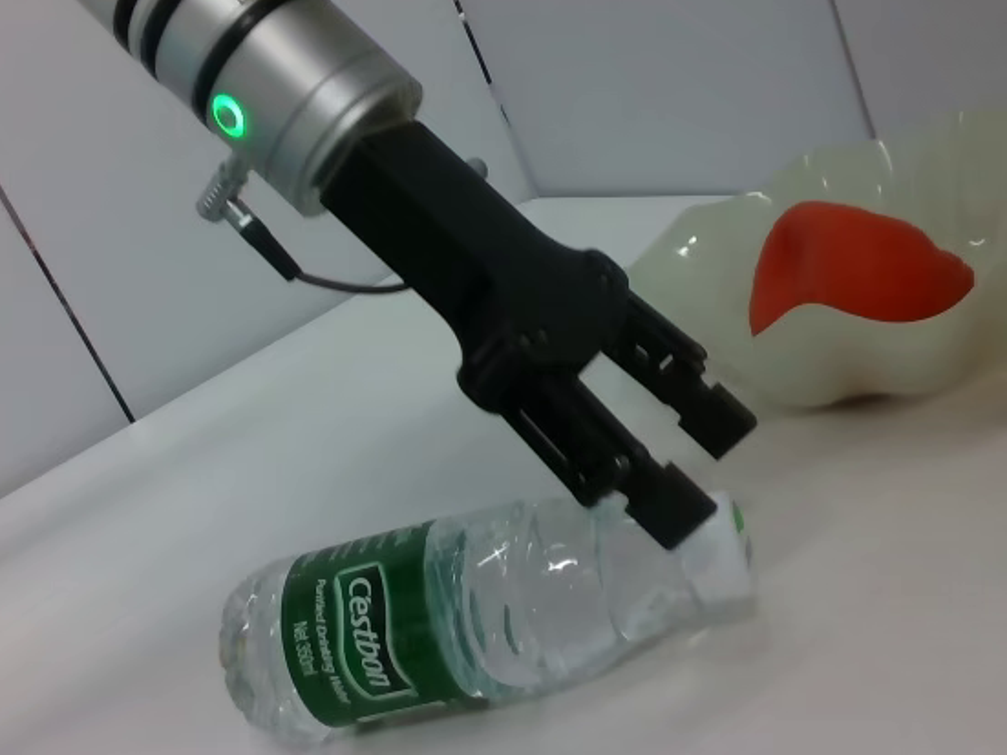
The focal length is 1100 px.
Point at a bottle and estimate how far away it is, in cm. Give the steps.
Position in the image: (459, 627)
Opposite edges: (223, 666), (748, 550)
Size in pixels = √((748 - 223)² + (666 - 550)²) = 538 px
Actual size ≈ 17.5 cm
Depth = focal length · actual size / size in pixels = 1100 · 17.5 / 538 = 35.8 cm
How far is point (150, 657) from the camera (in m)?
0.496
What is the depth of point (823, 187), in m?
0.546
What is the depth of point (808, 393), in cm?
43.8
